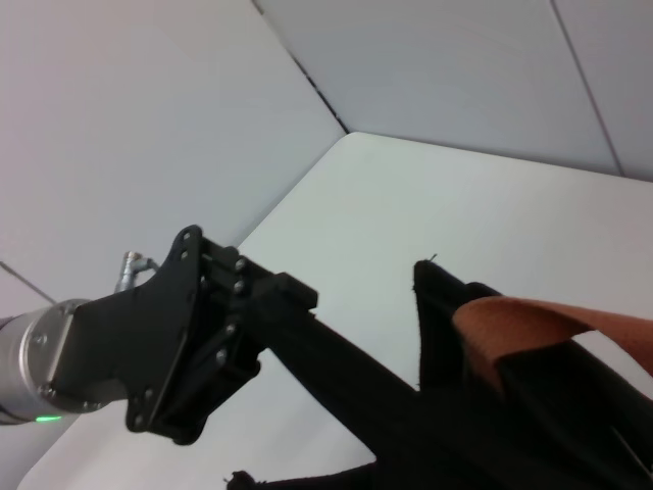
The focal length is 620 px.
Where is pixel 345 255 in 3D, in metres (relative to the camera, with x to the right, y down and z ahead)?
(0.012, 0.009, 0.630)

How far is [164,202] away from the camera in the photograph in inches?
28.51

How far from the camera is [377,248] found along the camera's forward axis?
610 mm

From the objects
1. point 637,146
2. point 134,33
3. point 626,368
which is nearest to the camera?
point 626,368

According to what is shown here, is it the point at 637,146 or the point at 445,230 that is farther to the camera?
the point at 445,230

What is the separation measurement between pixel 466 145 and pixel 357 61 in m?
0.144

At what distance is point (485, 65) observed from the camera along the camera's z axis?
0.504 meters

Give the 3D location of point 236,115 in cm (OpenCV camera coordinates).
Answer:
(-11.6, -15.6, 74.0)

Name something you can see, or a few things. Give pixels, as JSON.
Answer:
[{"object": "black fabric strip", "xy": [337, 372]}]

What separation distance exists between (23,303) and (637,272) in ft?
1.964

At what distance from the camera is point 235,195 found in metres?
0.768

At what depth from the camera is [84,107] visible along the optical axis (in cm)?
65.2

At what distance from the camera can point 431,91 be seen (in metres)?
0.595

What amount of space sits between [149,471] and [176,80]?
1.344ft

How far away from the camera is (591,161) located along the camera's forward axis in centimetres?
51.6

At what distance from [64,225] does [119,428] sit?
22.5 cm

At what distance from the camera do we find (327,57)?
69.5cm
